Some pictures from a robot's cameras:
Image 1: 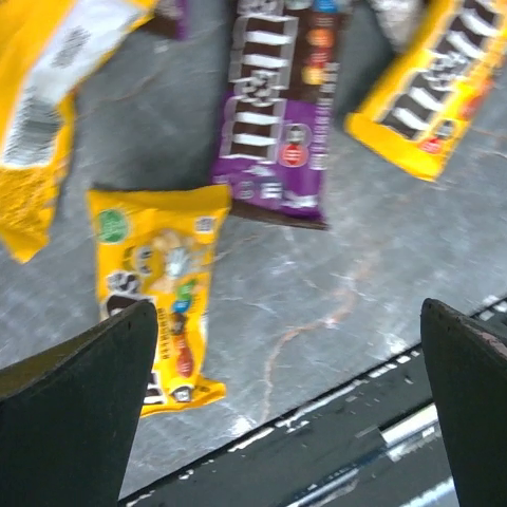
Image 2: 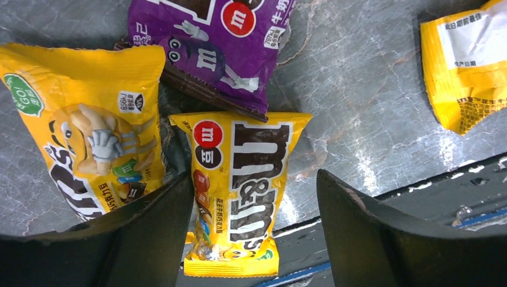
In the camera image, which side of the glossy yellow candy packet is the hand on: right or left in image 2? left
